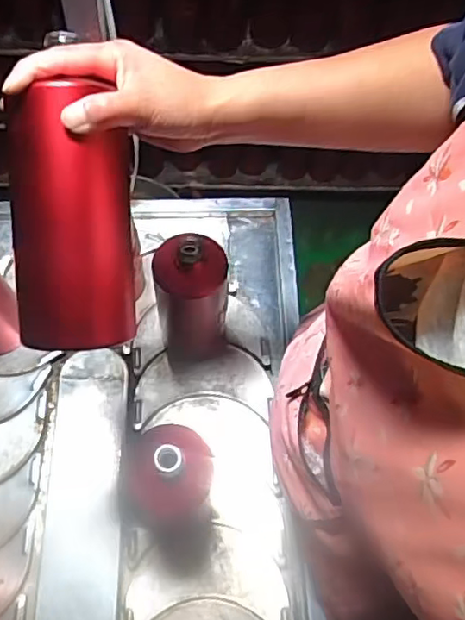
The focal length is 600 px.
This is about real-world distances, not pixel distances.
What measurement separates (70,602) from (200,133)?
1.720 ft

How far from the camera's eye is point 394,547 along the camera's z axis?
0.976 ft

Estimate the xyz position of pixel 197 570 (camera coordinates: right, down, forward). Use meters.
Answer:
(-0.040, 0.295, 0.684)

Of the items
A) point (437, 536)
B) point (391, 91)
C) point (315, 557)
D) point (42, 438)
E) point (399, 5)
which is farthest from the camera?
point (399, 5)

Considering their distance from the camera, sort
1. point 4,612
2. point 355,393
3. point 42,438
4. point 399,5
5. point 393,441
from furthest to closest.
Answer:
point 399,5 > point 42,438 > point 4,612 > point 355,393 > point 393,441

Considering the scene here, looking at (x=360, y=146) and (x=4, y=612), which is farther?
(x=4, y=612)

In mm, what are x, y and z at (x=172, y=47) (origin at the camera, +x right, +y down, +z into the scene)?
(-133, -579, 1301)

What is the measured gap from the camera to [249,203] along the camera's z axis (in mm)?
897

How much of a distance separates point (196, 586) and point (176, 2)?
42.70 inches

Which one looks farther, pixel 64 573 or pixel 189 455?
pixel 189 455

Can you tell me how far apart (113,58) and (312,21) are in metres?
0.987

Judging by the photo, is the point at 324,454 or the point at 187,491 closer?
the point at 324,454

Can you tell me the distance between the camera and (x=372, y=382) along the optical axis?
1.072ft

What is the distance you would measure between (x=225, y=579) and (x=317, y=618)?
10.7cm

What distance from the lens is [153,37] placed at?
129.4cm

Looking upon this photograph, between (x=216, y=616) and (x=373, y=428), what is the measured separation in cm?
45.1

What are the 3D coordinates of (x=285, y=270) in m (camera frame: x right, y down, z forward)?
(0.074, -0.056, 0.850)

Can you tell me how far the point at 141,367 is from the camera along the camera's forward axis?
77.6 cm

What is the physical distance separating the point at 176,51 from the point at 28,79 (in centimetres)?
101.2

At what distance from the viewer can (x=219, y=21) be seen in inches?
48.90

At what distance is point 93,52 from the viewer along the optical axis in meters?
0.391

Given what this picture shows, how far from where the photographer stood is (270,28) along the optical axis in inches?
49.45

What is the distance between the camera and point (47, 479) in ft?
2.371
